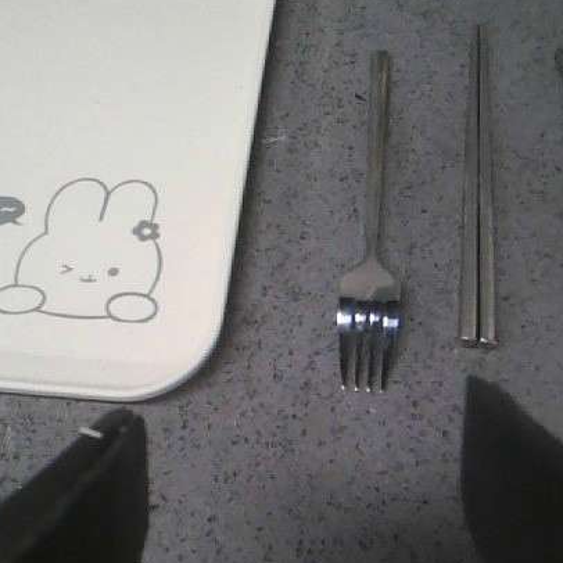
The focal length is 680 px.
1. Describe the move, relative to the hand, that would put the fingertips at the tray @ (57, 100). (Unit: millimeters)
left by 121 mm, up by 28 mm, forward by 245 mm
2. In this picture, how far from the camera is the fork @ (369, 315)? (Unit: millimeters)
269 mm
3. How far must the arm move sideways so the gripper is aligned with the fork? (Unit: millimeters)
right by 25 mm
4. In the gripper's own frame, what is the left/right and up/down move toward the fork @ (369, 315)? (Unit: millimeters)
right by 25 mm, down by 42 mm
